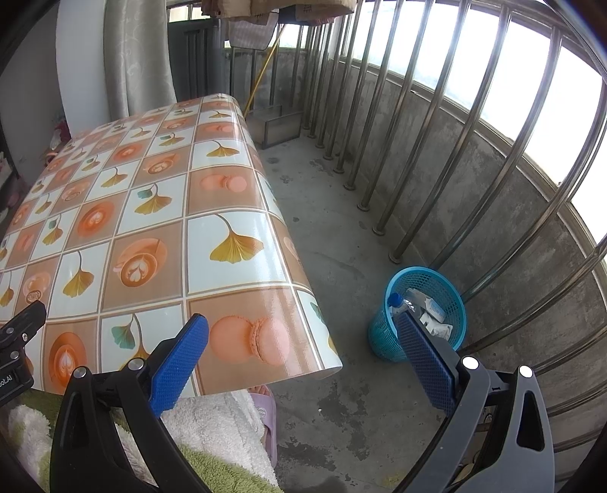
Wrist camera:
**What's the camera depth reading for the point at (391, 162)? [centimetres]**
I'd estimate 94.3 centimetres.

**please estimate depth for the point at (315, 197)
[centimetres]**
106.1 centimetres from the camera.

**Where in the image can you see a steel railing?**
(455, 151)

